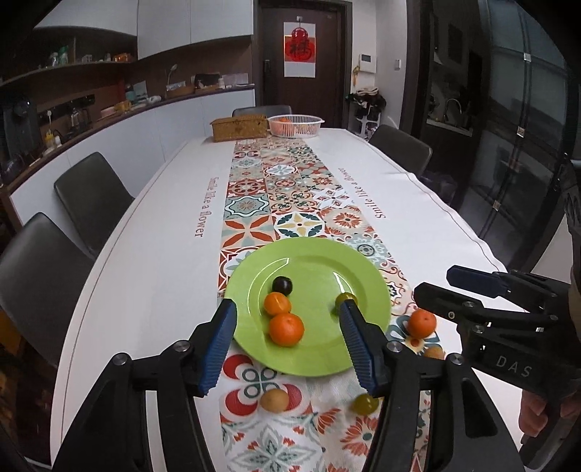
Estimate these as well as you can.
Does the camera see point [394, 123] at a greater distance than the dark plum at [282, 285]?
Yes

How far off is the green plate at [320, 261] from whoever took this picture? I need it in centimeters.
34.4

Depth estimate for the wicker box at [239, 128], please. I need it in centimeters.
89.5

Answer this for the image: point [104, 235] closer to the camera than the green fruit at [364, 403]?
No

